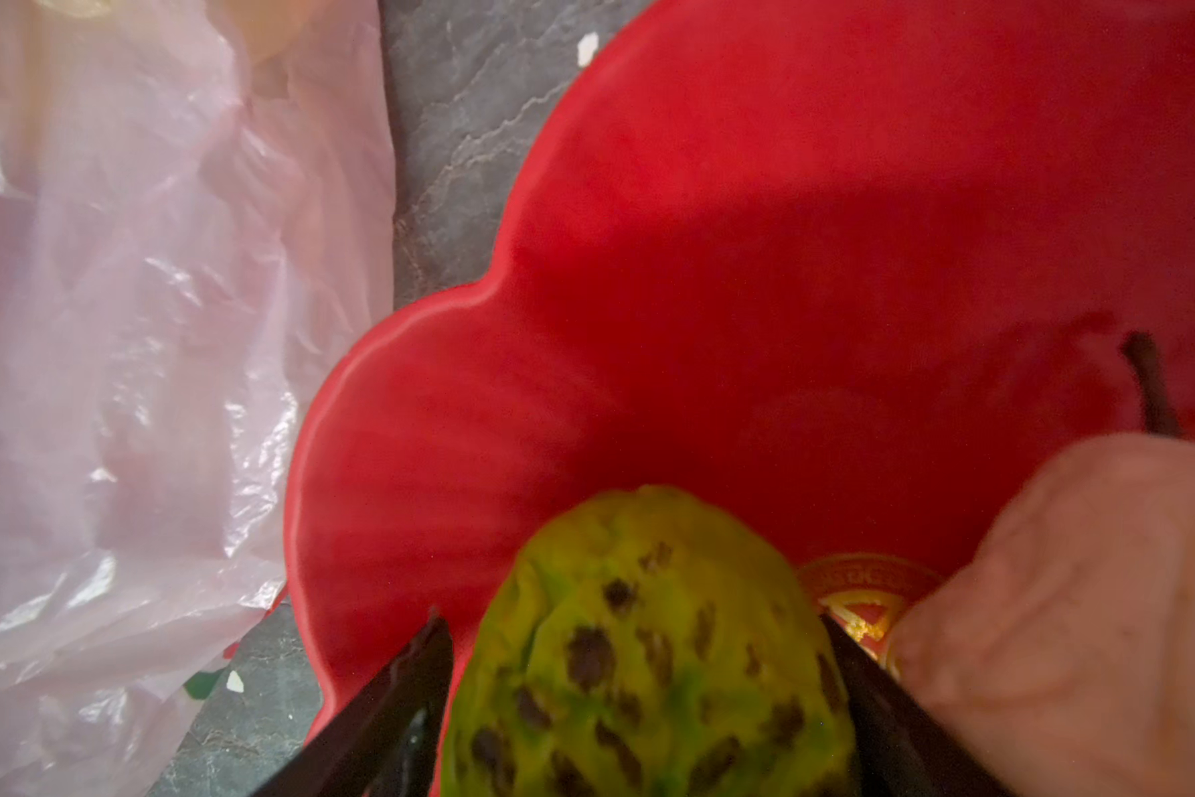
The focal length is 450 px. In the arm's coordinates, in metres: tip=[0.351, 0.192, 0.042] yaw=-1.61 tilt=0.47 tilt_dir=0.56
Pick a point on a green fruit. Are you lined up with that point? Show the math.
Green fruit: pixel (647, 662)
Spot straight below the gripper: (655, 580)
Offset right in the picture ≈ 0.011 m
Offset up in the picture ≈ 0.017 m (measured in the arm's xy plane; from this camera angle, the point appears below the landing spot)
Picture right, in the arm's axes = (cos(yaw), sin(yaw)) = (cos(-1.61), sin(-1.61)) = (-0.039, -0.999)
Picture up, in the arm's axes = (-sin(yaw), cos(yaw)) = (0.999, -0.039)
Move = offset right × picture right + offset up × picture up = 0.011 × (-0.039, -0.999) + 0.017 × (0.999, -0.039) = (0.017, -0.012) m
Goal = tip + move = (0.351, 0.192) + (0.017, -0.012) = (0.368, 0.180) m
Distance to move = √(0.017² + (-0.012)²) = 0.021 m
Lined up (within 0.02 m)? 0.021 ≥ 0.02, so no
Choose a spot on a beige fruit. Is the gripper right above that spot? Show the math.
Beige fruit: pixel (1100, 591)
Spot straight below the gripper: (655, 580)
Offset right in the picture ≈ 0.077 m
Offset up in the picture ≈ 0.024 m (measured in the arm's xy plane; from this camera angle, the point appears below the landing spot)
Picture right, in the arm's axes = (cos(yaw), sin(yaw)) = (cos(-1.61), sin(-1.61)) = (-0.039, -0.999)
Picture up, in the arm's axes = (-sin(yaw), cos(yaw)) = (0.999, -0.039)
Move = offset right × picture right + offset up × picture up = 0.077 × (-0.039, -0.999) + 0.024 × (0.999, -0.039) = (0.021, -0.078) m
Goal = tip + move = (0.351, 0.192) + (0.021, -0.078) = (0.372, 0.114) m
Distance to move = √(0.021² + (-0.078)²) = 0.081 m
Lined up (within 0.02 m)? 0.081 ≥ 0.02, so no
